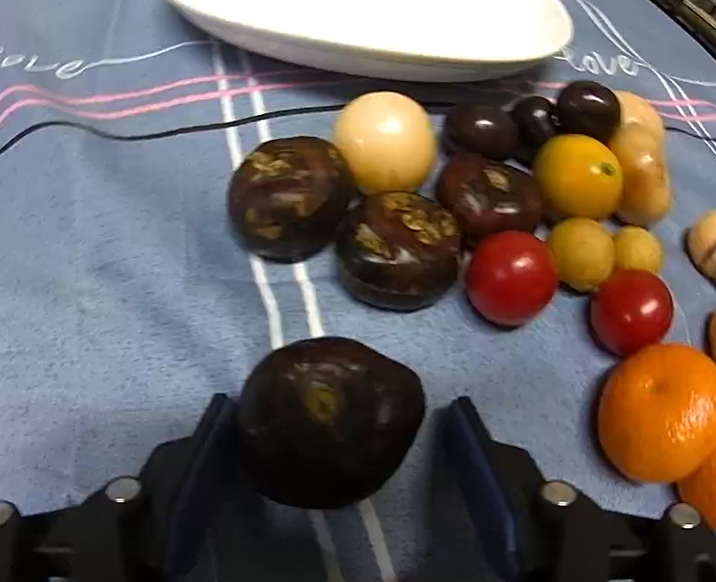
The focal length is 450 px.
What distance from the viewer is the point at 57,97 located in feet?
0.559

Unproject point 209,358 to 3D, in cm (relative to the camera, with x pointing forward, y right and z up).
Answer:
(12.5, -4.3, -1.9)

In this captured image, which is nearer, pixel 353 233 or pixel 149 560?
pixel 149 560

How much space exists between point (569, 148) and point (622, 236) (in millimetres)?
40

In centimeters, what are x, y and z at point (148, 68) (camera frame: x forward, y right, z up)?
(19.1, -10.5, 11.3)

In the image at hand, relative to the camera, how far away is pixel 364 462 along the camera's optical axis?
0.319 ft

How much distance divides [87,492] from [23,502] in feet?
0.073

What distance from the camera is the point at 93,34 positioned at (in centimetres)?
20.3

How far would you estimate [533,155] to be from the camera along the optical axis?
0.185m

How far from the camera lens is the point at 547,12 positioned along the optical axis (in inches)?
9.41

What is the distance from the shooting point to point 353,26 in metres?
0.222

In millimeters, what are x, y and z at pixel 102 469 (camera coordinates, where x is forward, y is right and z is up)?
(102, -69, -49)

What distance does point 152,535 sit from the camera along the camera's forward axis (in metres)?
0.065

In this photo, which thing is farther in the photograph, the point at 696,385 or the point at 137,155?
the point at 137,155

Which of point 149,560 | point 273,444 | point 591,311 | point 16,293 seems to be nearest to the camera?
point 149,560

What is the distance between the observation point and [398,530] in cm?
10.7

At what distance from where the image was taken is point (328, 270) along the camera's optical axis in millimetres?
150

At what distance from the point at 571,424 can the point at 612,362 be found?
32 millimetres

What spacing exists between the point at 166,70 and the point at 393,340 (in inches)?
6.76

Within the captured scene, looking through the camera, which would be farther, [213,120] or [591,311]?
[213,120]

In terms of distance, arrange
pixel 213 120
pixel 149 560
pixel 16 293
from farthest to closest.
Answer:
pixel 213 120, pixel 16 293, pixel 149 560

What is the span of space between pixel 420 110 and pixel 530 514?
5.33 inches

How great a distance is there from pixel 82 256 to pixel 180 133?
0.069 meters
